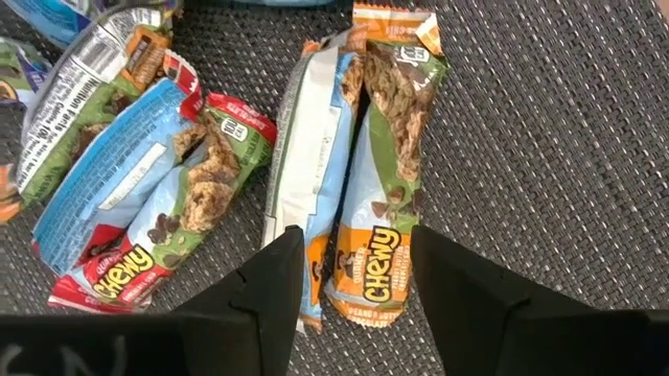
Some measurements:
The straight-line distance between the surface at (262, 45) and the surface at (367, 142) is 7 centimeters.
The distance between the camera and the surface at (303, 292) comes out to 14 centimeters.
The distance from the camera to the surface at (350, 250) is 14 centimeters.
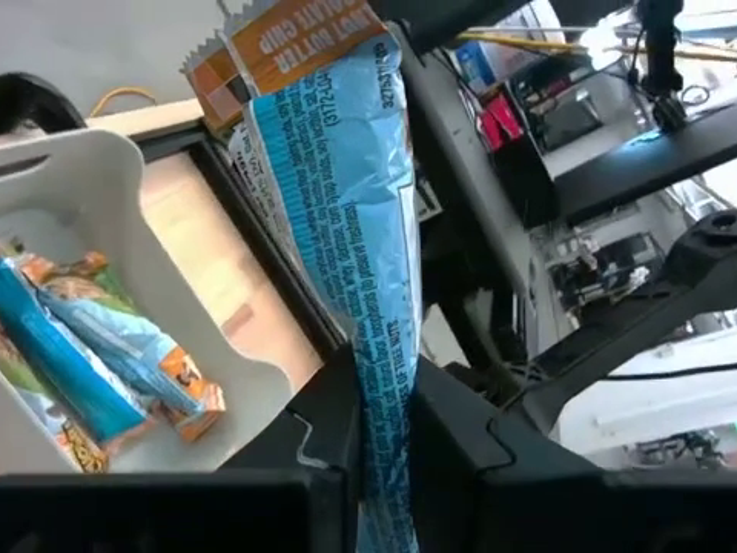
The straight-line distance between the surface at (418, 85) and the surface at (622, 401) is 388 centimeters.
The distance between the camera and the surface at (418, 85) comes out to 72 centimeters.
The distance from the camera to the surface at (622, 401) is 390 centimeters.
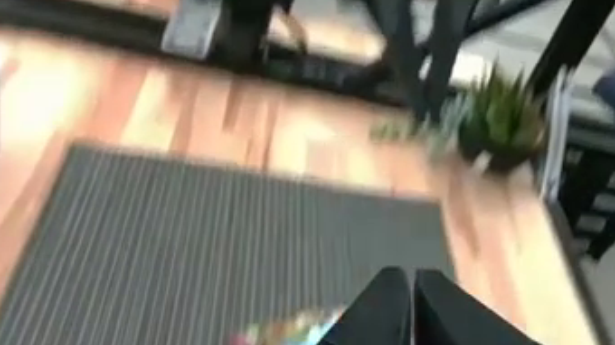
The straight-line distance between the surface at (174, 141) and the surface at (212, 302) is 19 centimeters.
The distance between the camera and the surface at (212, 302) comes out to 45 centimeters.
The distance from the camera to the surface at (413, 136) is 67 centimeters.
